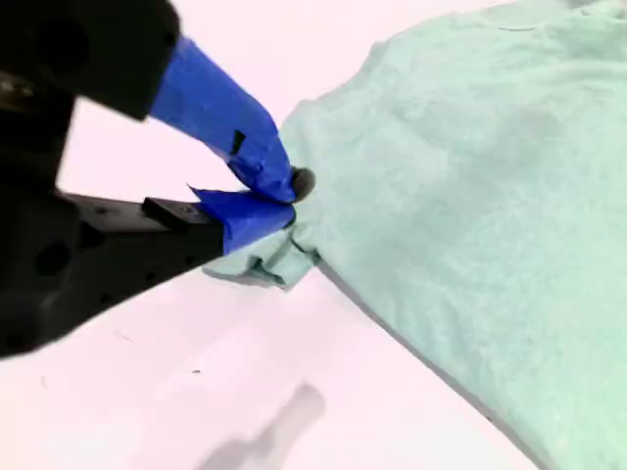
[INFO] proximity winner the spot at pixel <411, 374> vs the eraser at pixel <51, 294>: No eraser in view
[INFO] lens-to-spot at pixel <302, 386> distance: 5.9 inches
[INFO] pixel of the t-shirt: <470, 175>
